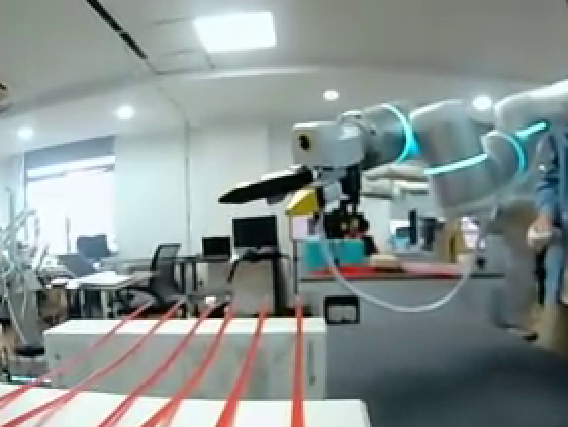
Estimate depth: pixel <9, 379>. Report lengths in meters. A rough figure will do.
2.23 m
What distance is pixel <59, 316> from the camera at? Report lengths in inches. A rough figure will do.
174 in
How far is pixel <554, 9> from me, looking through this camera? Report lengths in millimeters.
2483 mm
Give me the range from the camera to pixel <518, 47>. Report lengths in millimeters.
3269 mm
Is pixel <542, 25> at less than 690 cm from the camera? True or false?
True
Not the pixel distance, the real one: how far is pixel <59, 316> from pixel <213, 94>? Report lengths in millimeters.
3051 mm
